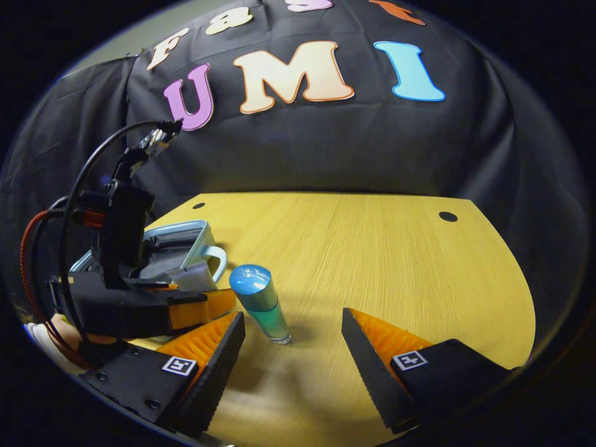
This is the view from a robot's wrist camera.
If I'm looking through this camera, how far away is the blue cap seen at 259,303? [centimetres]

15.1 cm

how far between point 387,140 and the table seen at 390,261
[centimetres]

42.0 cm

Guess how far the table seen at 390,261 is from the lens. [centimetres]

34.1 cm

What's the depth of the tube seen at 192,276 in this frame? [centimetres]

19.9 cm

